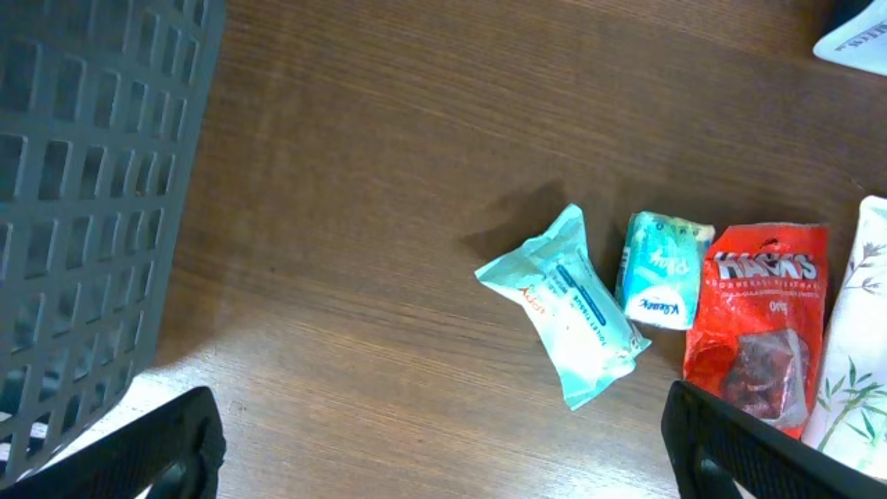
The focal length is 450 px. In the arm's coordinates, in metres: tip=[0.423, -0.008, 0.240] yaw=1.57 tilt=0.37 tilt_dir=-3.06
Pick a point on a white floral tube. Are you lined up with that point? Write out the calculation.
White floral tube: at (846, 431)
Going straight down, the gripper lands at: (454, 267)
Error right in the image ≈ 0.271 m
Error up in the image ≈ -0.105 m
Image right, in the arm's axes = (cos(yaw), sin(yaw)) = (cos(1.57), sin(1.57)) = (0.001, 1.000)
Image up, in the arm's axes = (-sin(yaw), cos(yaw)) = (-1.000, 0.001)
Move = error right × image right + error up × image up = 0.271 × (0.001, 1.000) + (-0.105) × (-1.000, 0.001) = (0.105, 0.271) m
Target = tip + move = (0.423, -0.008) + (0.105, 0.271) = (0.528, 0.263) m
Distance to move = √(0.105² + 0.271²) = 0.291 m
Lined up (within 0.02 m)? 0.291 ≥ 0.02, so no
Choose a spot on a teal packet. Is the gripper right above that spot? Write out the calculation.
Teal packet: at (543, 276)
Going straight down, the gripper lands at: (454, 267)
Error right in the image ≈ 0.060 m
Error up in the image ≈ -0.001 m
Image right, in the arm's axes = (cos(yaw), sin(yaw)) = (cos(1.57), sin(1.57)) = (0.001, 1.000)
Image up, in the arm's axes = (-sin(yaw), cos(yaw)) = (-1.000, 0.001)
Move = error right × image right + error up × image up = 0.060 × (0.001, 1.000) + (-0.001) × (-1.000, 0.001) = (0.001, 0.060) m
Target = tip + move = (0.423, -0.008) + (0.001, 0.060) = (0.424, 0.052) m
Distance to move = √(0.001² + 0.060²) = 0.060 m
Lined up (within 0.02 m)? 0.060 ≥ 0.02, so no
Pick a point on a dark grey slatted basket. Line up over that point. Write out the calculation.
Dark grey slatted basket: at (108, 60)
Going straight down, the gripper lands at: (454, 267)
Error right in the image ≈ -0.165 m
Error up in the image ≈ 0.111 m
Image right, in the arm's axes = (cos(yaw), sin(yaw)) = (cos(1.57), sin(1.57)) = (0.001, 1.000)
Image up, in the arm's axes = (-sin(yaw), cos(yaw)) = (-1.000, 0.001)
Move = error right × image right + error up × image up = -0.165 × (0.001, 1.000) + 0.111 × (-1.000, 0.001) = (-0.111, -0.165) m
Target = tip + move = (0.423, -0.008) + (-0.111, -0.165) = (0.312, -0.173) m
Distance to move = √((-0.111)² + (-0.165)²) = 0.199 m
Lined up before the move (within 0.02 m)? 0.199 ≥ 0.02, so no
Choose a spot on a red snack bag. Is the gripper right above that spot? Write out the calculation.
Red snack bag: at (756, 333)
Going straight down, the gripper lands at: (454, 267)
Error right in the image ≈ 0.207 m
Error up in the image ≈ -0.038 m
Image right, in the arm's axes = (cos(yaw), sin(yaw)) = (cos(1.57), sin(1.57)) = (0.001, 1.000)
Image up, in the arm's axes = (-sin(yaw), cos(yaw)) = (-1.000, 0.001)
Move = error right × image right + error up × image up = 0.207 × (0.001, 1.000) + (-0.038) × (-1.000, 0.001) = (0.038, 0.207) m
Target = tip + move = (0.423, -0.008) + (0.038, 0.207) = (0.461, 0.199) m
Distance to move = √(0.038² + 0.207²) = 0.210 m
Lined up (within 0.02 m)? 0.210 ≥ 0.02, so no
